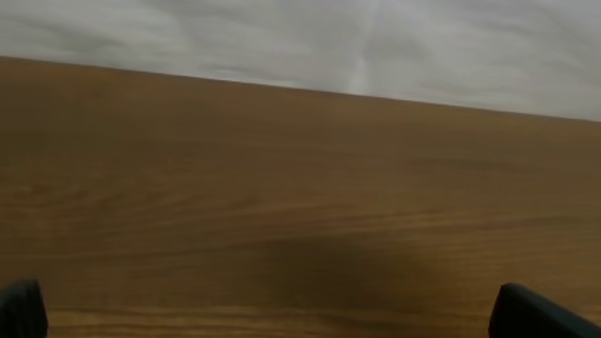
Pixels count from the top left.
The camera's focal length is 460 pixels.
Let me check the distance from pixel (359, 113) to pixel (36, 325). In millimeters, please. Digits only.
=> 561
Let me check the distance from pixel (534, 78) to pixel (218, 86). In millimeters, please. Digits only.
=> 487
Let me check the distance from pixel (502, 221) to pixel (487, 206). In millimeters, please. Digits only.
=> 22
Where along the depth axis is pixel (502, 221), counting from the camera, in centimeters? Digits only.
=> 48.6
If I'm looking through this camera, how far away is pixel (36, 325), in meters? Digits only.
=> 0.095
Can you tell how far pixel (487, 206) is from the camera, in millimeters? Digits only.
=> 501
